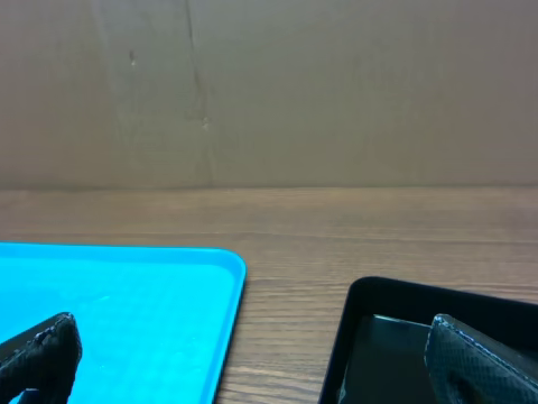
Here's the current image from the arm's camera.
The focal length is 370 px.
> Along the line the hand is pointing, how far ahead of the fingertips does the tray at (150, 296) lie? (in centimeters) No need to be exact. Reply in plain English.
Something like 24 centimeters.
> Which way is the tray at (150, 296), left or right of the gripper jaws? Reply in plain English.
left
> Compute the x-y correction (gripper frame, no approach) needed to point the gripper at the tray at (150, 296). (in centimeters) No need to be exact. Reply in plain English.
You'd move 11 centimeters to the left and 19 centimeters down.
